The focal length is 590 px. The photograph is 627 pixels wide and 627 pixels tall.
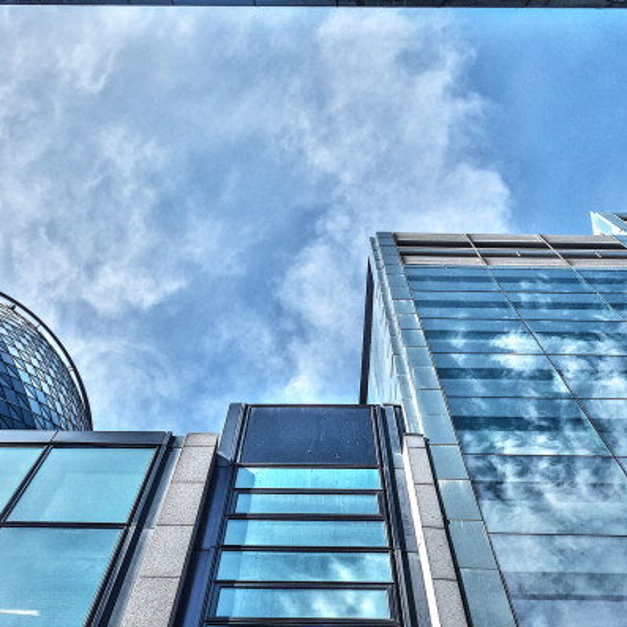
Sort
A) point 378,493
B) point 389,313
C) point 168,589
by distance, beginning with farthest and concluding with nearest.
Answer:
point 389,313 > point 378,493 > point 168,589

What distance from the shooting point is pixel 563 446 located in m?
16.3

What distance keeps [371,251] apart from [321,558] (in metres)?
20.8

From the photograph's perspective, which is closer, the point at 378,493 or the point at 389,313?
the point at 378,493

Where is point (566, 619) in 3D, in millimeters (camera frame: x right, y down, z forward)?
(4504, 5541, 11359)

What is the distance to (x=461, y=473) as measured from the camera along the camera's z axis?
1480 centimetres

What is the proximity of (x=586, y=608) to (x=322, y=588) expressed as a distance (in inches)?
208

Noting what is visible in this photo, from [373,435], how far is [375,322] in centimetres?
1527

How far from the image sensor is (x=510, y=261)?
1150 inches

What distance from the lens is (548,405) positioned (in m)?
18.1

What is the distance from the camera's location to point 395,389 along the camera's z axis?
2080 centimetres

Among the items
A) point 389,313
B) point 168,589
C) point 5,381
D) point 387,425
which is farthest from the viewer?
point 5,381

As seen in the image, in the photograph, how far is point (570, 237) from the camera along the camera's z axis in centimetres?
3201

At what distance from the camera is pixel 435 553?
33.7ft

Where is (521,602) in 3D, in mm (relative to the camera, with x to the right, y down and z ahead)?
(3819, 5383, 11606)

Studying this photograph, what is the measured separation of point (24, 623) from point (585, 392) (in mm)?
16173

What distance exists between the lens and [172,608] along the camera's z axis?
8.80 m

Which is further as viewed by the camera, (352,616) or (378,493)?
(378,493)

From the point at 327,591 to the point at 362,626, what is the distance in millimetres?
850

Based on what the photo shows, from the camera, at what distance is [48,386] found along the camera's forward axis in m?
74.2

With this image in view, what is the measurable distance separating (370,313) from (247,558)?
22.5 meters

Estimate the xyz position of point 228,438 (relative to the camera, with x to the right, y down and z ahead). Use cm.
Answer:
(-204, 293, 1384)

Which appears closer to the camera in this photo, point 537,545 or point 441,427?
point 537,545
